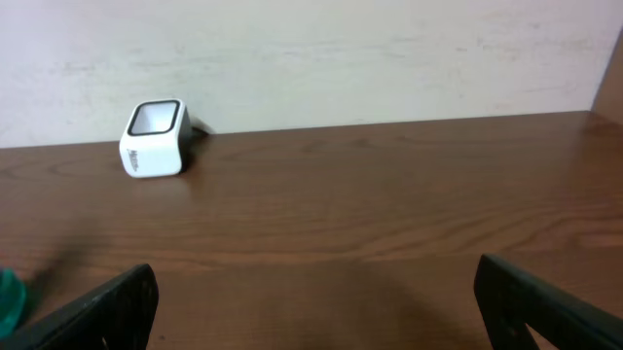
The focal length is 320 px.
### At what distance from the camera does the point at column 494, row 120 appear?
About 0.582 m.

### Depth order question: does the point at column 231, row 259 come after the point at column 43, row 230 going away from the camera? (Y/N)
N.

### Is the point at column 238, row 165 or is the point at column 546, row 275 the farther one from the camera?
That's the point at column 238, row 165.

### How far back from the lens is the point at column 305, row 264?
Roughly 0.313 m.

### What depth would a depth sensor at the camera report for the point at column 362, row 267?
It's 0.304 m away.

### I'd like to know the distance between the point at column 494, row 120 and the point at column 43, row 230.
It comes to 0.723 m.

### Could you work out the distance between the point at column 546, row 275 and the point at column 238, row 165?
approx 0.405 m

